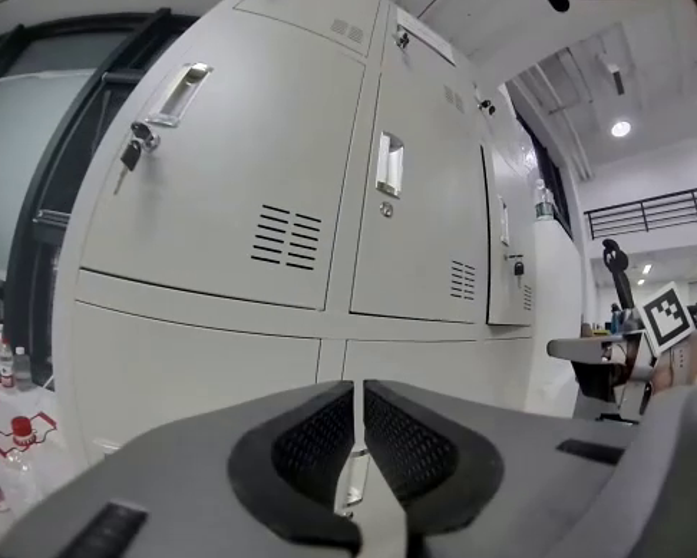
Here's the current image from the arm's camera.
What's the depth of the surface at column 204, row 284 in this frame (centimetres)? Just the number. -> 18.6
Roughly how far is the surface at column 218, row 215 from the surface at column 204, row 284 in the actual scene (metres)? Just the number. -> 0.069
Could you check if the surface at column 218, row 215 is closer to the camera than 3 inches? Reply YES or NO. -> NO.
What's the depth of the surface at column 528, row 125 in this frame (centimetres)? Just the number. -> 304.2
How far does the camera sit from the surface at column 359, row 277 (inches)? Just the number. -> 10.1
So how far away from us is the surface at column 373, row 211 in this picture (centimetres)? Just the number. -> 27.1
